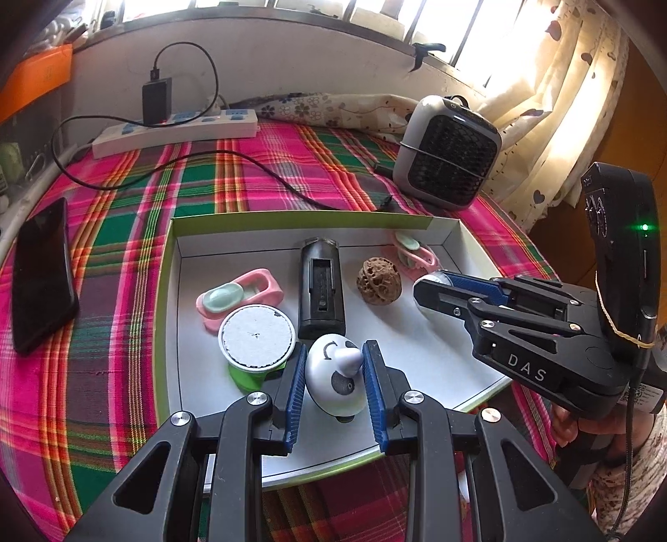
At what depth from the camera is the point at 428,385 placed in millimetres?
146

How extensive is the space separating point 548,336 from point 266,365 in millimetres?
125

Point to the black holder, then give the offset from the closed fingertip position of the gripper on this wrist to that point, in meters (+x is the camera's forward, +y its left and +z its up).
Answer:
[320,287], offset (0.015, 0.007, 0.033)

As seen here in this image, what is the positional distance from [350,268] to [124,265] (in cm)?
17.0

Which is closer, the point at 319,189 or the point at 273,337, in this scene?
the point at 273,337

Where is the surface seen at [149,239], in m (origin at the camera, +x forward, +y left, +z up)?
(0.158, 0.140, 0.034)

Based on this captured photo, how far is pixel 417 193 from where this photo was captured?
286 mm

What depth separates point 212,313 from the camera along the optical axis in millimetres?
117

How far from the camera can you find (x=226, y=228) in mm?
151

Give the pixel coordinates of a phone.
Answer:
(41, 270)

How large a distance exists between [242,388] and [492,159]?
33.2cm

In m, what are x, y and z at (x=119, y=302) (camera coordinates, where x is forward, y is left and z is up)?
(0.124, 0.138, -0.012)

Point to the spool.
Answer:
[257, 338]

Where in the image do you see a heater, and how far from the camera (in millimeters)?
(445, 151), 243 millimeters

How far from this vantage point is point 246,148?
0.915 ft

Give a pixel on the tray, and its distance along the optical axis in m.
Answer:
(169, 292), 0.119 m

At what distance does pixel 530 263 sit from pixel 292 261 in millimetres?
350

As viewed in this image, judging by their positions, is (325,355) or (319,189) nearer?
(325,355)

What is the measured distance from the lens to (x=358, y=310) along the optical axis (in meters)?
0.168

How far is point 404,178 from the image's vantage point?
0.903ft

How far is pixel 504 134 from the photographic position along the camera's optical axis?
38.9cm

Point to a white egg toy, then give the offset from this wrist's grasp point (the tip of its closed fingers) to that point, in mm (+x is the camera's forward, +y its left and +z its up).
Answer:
[333, 384], offset (-24, 0, -9)

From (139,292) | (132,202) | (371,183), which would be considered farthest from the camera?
(371,183)
